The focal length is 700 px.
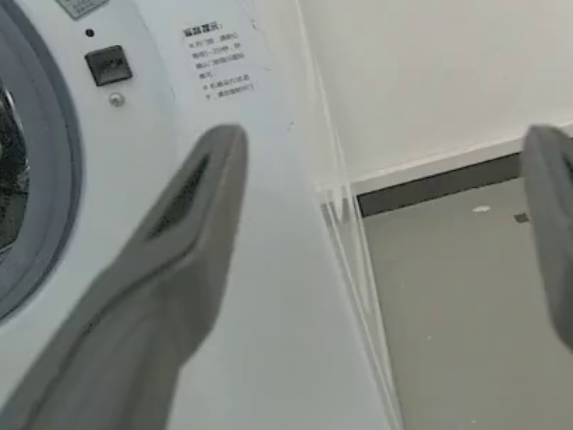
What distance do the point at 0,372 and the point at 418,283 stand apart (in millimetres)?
527

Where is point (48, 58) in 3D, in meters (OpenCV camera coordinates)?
(-0.141, -0.094, 0.423)

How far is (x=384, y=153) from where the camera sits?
0.991 m

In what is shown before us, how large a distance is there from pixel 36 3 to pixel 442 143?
68.4 centimetres

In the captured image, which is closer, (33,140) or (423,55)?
(33,140)

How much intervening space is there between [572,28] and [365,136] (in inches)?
12.67

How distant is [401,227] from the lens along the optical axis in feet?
3.326

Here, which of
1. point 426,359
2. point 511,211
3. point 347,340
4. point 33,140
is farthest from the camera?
point 511,211

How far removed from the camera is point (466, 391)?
0.759 metres

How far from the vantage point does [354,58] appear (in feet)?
2.991

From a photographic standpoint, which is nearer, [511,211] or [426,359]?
[426,359]

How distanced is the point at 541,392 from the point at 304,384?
0.314 meters

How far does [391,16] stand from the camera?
0.878 metres

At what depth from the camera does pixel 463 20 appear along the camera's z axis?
0.882m

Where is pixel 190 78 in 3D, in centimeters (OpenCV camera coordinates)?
(-5.6, -8.0, 40.7)

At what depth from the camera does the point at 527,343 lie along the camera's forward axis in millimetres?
779

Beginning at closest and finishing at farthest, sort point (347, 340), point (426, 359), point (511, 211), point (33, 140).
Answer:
1. point (33, 140)
2. point (347, 340)
3. point (426, 359)
4. point (511, 211)

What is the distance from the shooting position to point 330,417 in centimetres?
55.7

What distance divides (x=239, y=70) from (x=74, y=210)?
0.156 m

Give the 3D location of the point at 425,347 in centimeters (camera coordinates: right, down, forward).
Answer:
(16.1, 15.2, 82.7)

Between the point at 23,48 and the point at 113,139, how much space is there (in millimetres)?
75

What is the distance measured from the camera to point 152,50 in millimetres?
415
